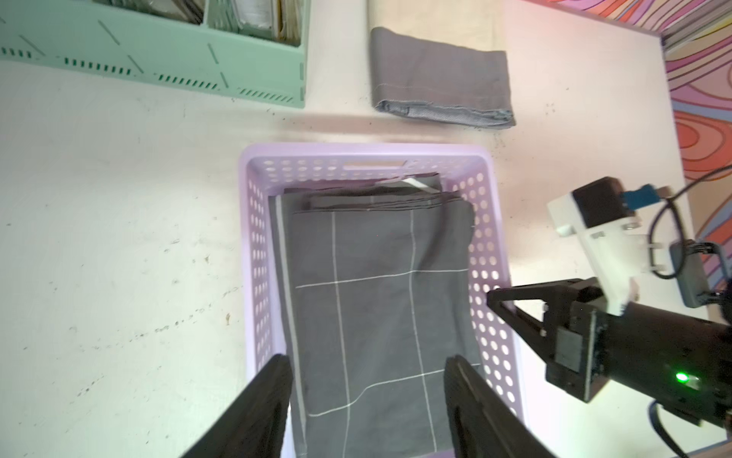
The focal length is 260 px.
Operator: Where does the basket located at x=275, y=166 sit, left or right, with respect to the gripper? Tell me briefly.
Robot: Left for the basket located at x=275, y=166.
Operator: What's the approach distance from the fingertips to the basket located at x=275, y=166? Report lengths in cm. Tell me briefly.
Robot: Estimated 18.8 centimeters.
